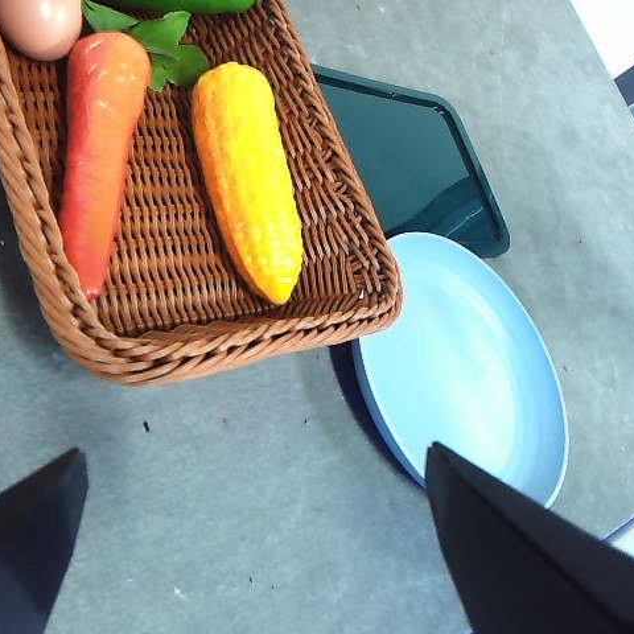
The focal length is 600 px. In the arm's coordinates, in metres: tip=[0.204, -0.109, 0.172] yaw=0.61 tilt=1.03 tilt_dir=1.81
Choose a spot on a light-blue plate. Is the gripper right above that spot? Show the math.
Light-blue plate: pixel (461, 375)
Spot straight below the gripper: (54, 578)
Gap right in the image: about 0.262 m
Gap up in the image: about 0.157 m
Image right, in the arm's axes = (cos(yaw), sin(yaw)) = (cos(0.61), sin(0.61)) = (0.820, 0.573)
Image up, in the arm's axes = (-sin(yaw), cos(yaw)) = (-0.573, 0.820)
Move = gap right * image right + gap up * image up = 0.262 * (0.820, 0.573) + 0.157 * (-0.573, 0.820) = (0.125, 0.279) m
Target = tip + move = (0.204, -0.109) + (0.125, 0.279) = (0.329, 0.170) m
Distance to move = sqrt(0.125^2 + 0.279^2) = 0.306 m
Lined up (within 0.02 m)? 0.306 >= 0.02, so no
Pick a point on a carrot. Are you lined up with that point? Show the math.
Carrot: pixel (108, 71)
Spot straight below the gripper: (54, 578)
Gap right in the image: about -0.032 m (measured in the arm's xy plane; from this camera angle, the point appears right of the landing spot)
Gap up in the image: about 0.215 m
Image right, in the arm's axes = (cos(yaw), sin(yaw)) = (cos(0.61), sin(0.61)) = (0.820, 0.573)
Image up, in the arm's axes = (-sin(yaw), cos(yaw)) = (-0.573, 0.820)
Move = gap right * image right + gap up * image up = -0.032 * (0.820, 0.573) + 0.215 * (-0.573, 0.820) = (-0.149, 0.158) m
Target = tip + move = (0.204, -0.109) + (-0.149, 0.158) = (0.055, 0.049) m
Distance to move = sqrt((-0.149)^2 + 0.158^2) = 0.217 m
Lined up (within 0.02 m)? 0.217 >= 0.02, so no
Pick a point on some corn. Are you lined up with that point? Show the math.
Corn: pixel (235, 119)
Spot straight below the gripper: (54, 578)
Gap right in the image: about 0.037 m
Gap up in the image: about 0.221 m
Image right, in the arm's axes = (cos(yaw), sin(yaw)) = (cos(0.61), sin(0.61)) = (0.820, 0.573)
Image up, in the arm's axes = (-sin(yaw), cos(yaw)) = (-0.573, 0.820)
Move = gap right * image right + gap up * image up = 0.037 * (0.820, 0.573) + 0.221 * (-0.573, 0.820) = (-0.096, 0.202) m
Target = tip + move = (0.204, -0.109) + (-0.096, 0.202) = (0.108, 0.093) m
Distance to move = sqrt((-0.096)^2 + 0.202^2) = 0.224 m
Lined up (within 0.02 m)? 0.224 >= 0.02, so no
